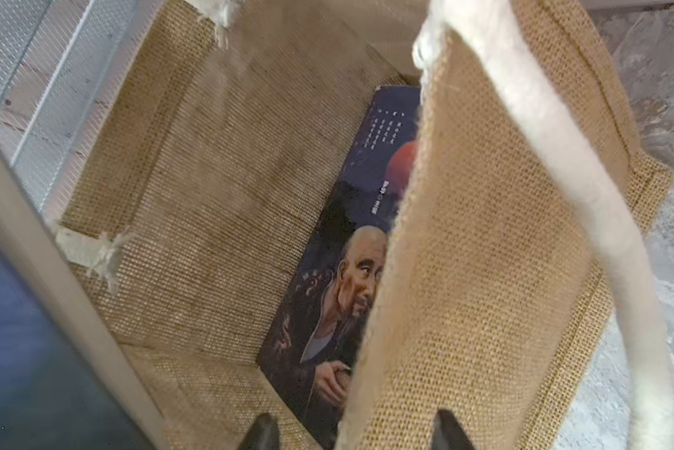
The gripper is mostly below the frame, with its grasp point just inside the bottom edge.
What lateral correction lines the TCP up with the canvas bag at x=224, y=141? In inches, please. Count right as positive.
-3.2
How far forward is the canvas bag, measured from the fingertips along where the gripper points? In inches, please.
7.0
